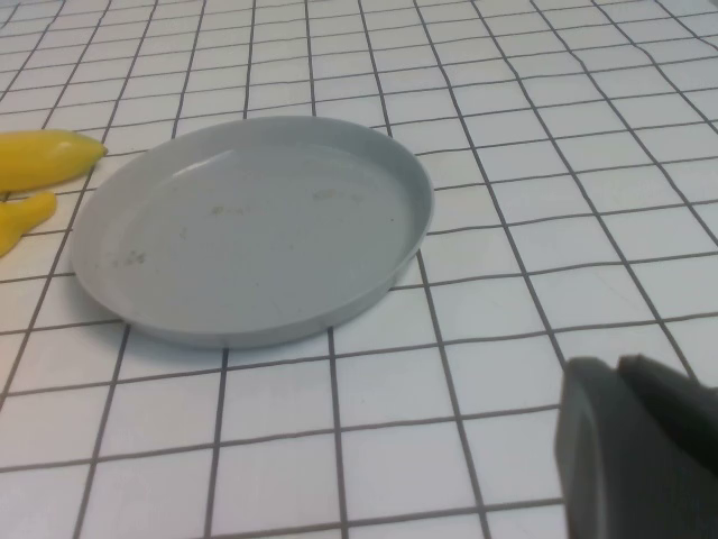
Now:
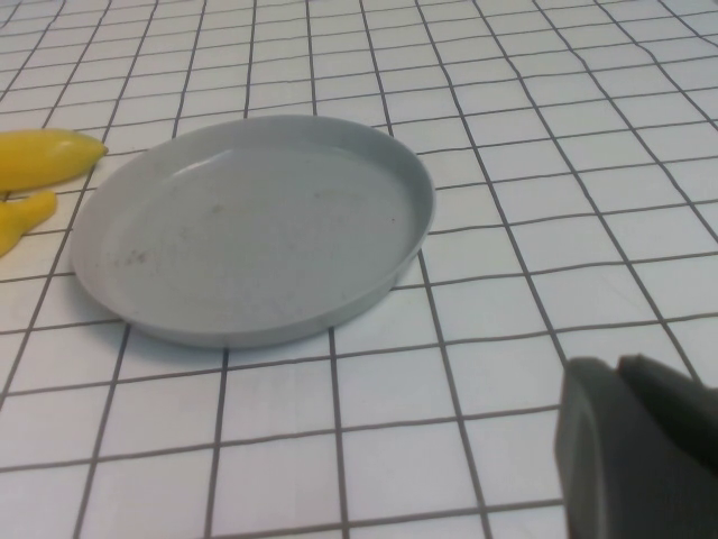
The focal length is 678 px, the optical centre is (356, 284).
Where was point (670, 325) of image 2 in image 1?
[667, 324]
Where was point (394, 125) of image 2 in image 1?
[393, 125]
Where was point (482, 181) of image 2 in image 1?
[481, 181]
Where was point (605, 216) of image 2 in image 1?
[603, 216]
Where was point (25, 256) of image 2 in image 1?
[24, 257]
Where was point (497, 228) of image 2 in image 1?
[496, 228]
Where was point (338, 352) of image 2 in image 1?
[337, 352]
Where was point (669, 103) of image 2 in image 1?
[667, 104]
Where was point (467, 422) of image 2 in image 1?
[465, 422]
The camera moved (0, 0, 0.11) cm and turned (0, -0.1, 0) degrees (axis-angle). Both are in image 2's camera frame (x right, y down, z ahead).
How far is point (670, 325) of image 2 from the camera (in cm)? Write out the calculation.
Match in image 1: (667, 324)
Lens distortion: small
With the camera's turn undone = (667, 324) rotated by (0, 0.1, 0) degrees = (668, 324)
Parallax in x = 668 − 670 = -2 px, too small to triangulate
Depth ≈ 30.0 cm
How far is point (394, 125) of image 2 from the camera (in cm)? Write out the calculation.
Match in image 1: (393, 125)
Lens distortion: small
With the camera's turn undone = (393, 125) rotated by (0, 0.1, 0) degrees = (394, 125)
Parallax in x = 394 − 394 = 0 px, too small to triangulate
Depth ≈ 45.1 cm
